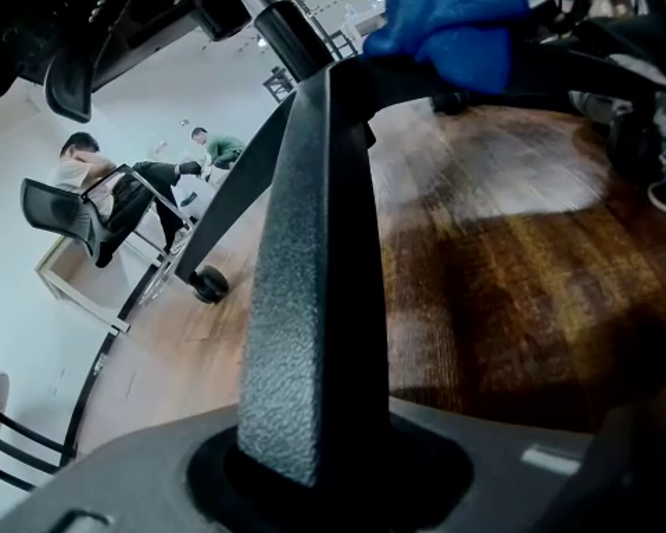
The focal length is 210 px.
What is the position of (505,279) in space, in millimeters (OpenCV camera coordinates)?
(124, 6, 127)

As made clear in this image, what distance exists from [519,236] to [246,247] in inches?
18.53

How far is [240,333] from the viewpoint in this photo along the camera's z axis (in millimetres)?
256

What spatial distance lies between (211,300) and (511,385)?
16.90 inches

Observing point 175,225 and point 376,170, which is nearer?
point 376,170

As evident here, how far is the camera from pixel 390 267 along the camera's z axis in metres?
0.20

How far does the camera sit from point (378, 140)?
468 mm

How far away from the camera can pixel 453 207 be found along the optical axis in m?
0.20

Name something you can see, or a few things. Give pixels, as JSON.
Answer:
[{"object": "blue cloth", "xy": [459, 11]}, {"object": "textured leg", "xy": [299, 290]}]

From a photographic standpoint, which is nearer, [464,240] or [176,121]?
[464,240]

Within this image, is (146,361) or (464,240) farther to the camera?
(146,361)

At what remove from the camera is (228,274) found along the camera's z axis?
0.42 meters

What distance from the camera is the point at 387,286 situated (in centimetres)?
18.3

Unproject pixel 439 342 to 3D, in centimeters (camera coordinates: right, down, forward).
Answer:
(7.2, 5.0, 12.7)

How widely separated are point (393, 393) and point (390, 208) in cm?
21.1

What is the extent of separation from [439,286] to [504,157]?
0.21 metres

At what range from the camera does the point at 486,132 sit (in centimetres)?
26.5

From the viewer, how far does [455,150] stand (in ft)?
0.90
